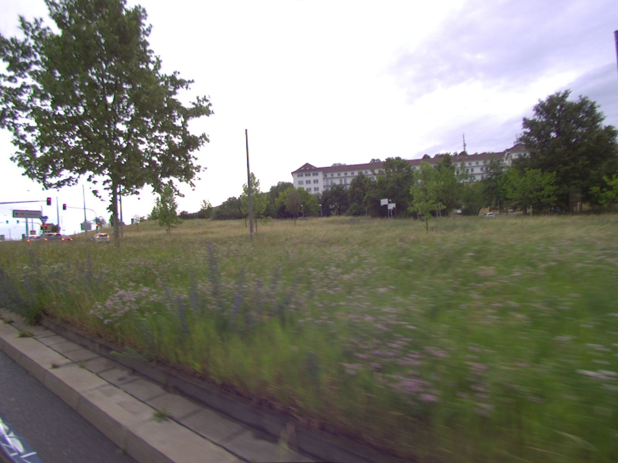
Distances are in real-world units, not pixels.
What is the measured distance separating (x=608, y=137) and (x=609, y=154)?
7.01 feet

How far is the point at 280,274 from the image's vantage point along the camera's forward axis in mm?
6471

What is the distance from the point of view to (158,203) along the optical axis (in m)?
55.7

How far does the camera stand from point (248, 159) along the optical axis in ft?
121

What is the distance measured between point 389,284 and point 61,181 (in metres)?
12.4

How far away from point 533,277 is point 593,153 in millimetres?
50513

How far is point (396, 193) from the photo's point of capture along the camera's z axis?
225 feet

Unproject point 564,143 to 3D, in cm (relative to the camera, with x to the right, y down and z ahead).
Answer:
(2962, -996, 4515)

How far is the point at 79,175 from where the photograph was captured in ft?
46.4

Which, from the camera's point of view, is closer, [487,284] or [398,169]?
[487,284]

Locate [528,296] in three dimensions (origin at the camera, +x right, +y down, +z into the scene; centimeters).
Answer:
(221, 64, 391)

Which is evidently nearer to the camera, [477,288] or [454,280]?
[477,288]

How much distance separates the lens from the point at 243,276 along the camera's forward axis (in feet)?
21.2

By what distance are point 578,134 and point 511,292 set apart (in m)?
49.7

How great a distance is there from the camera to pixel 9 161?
12.6 metres

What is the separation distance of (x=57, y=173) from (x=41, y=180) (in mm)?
2667

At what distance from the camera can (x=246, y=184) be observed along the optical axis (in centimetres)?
4260

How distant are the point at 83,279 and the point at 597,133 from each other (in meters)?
53.4

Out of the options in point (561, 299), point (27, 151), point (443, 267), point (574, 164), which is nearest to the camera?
point (561, 299)

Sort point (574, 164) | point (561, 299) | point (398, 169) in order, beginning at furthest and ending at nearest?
point (398, 169)
point (574, 164)
point (561, 299)

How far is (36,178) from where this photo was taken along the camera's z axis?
11191 millimetres

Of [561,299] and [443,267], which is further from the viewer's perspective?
[443,267]

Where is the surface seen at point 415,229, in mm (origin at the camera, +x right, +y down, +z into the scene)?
(9154, -126, 33278)
